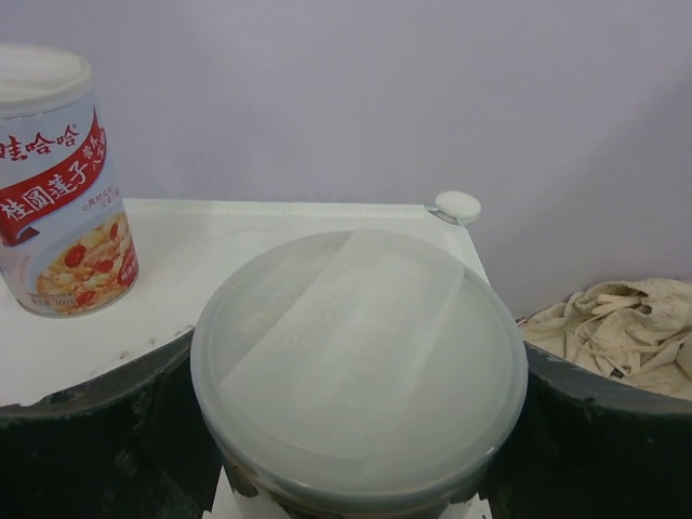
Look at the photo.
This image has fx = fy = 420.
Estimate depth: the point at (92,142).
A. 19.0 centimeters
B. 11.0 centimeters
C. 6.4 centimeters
A
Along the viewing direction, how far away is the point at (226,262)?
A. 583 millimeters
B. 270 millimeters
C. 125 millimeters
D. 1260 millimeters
B
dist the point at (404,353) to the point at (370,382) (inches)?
0.4 inches
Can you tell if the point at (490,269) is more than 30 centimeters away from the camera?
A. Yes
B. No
A
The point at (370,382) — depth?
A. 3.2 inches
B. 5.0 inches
A
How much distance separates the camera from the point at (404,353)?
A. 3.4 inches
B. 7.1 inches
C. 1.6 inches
A
